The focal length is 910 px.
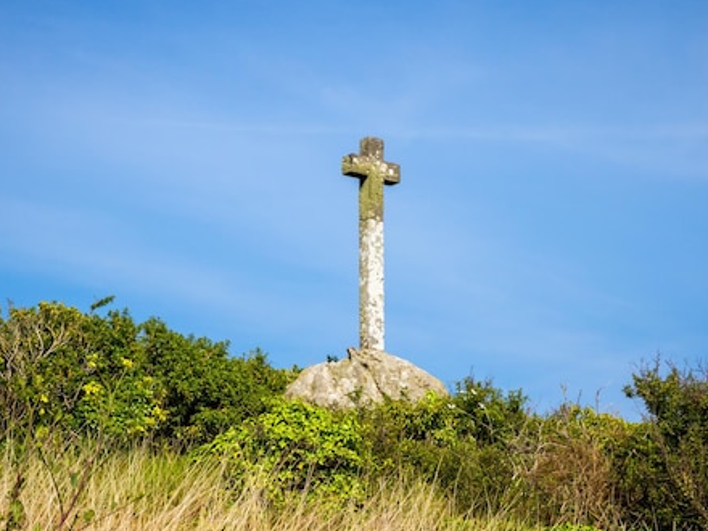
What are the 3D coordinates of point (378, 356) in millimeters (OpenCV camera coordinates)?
(378, 1379, 13766)

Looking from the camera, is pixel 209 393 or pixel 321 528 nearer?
pixel 321 528

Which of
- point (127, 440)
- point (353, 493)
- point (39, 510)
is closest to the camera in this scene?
point (39, 510)

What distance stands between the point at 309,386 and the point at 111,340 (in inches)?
116

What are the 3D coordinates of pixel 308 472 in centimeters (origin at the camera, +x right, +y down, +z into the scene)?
(-44, 200, 878)

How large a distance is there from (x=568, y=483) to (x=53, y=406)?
19.8 ft

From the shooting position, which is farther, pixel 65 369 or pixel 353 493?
pixel 65 369

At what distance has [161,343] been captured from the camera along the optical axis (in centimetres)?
1157

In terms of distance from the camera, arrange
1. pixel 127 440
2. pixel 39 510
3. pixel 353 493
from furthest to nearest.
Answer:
1. pixel 127 440
2. pixel 353 493
3. pixel 39 510

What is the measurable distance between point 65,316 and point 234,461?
3.83 metres

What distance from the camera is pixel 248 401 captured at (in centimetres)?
1139

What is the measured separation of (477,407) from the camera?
12.4 m

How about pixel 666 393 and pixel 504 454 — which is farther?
pixel 504 454

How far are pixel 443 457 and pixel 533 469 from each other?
105 cm

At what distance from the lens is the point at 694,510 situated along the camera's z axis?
8.57m

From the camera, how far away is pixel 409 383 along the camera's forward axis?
13.4m

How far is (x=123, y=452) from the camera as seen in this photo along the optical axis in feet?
34.1

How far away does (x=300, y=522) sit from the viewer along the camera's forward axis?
302 inches

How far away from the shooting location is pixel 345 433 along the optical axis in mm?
9154

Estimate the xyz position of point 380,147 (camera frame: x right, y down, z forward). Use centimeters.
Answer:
(46, -205, 1587)

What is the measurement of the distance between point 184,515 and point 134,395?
12.5ft

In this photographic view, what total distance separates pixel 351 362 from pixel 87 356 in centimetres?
415

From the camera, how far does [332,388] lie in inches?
509
